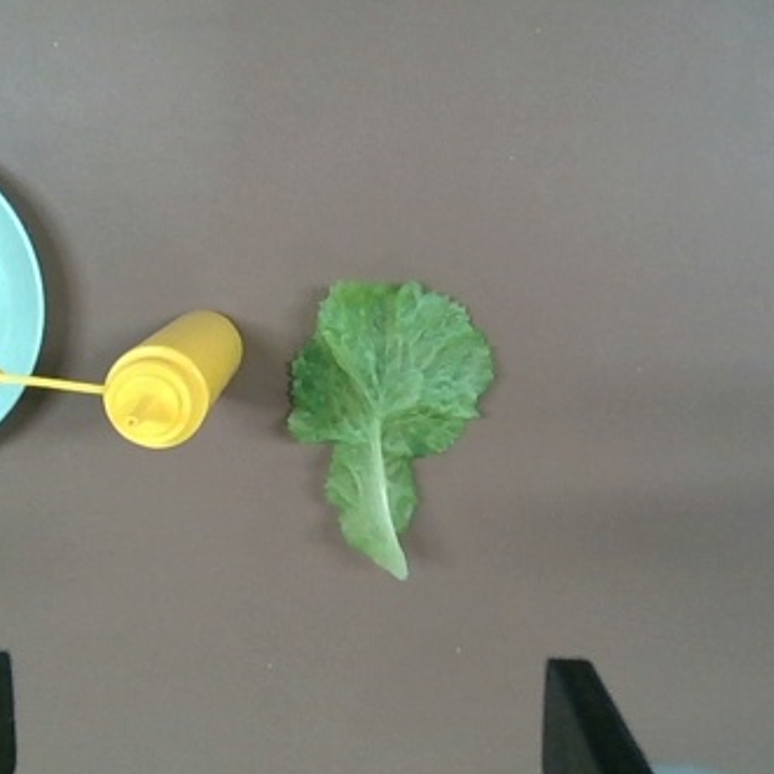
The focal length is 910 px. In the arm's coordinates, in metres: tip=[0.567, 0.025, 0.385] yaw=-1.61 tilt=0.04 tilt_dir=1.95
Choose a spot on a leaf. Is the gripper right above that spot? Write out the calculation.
Leaf: at (391, 379)
Spot straight below the gripper: (345, 369)
Error right in the picture ≈ 0.026 m
Error up in the picture ≈ -0.007 m
Picture right, in the arm's axes = (cos(yaw), sin(yaw)) = (cos(-1.61), sin(-1.61)) = (-0.039, -0.999)
Picture up, in the arm's axes = (-sin(yaw), cos(yaw)) = (0.999, -0.039)
Move = error right × picture right + error up × picture up = 0.026 × (-0.039, -0.999) + (-0.007) × (0.999, -0.039) = (-0.008, -0.026) m
Target = tip + move = (0.567, 0.025) + (-0.008, -0.026) = (0.559, -0.001) m
Length of the move = √((-0.008)² + (-0.026)²) = 0.027 m
Lined up (within 0.02 m)? 0.027 ≥ 0.02, so no
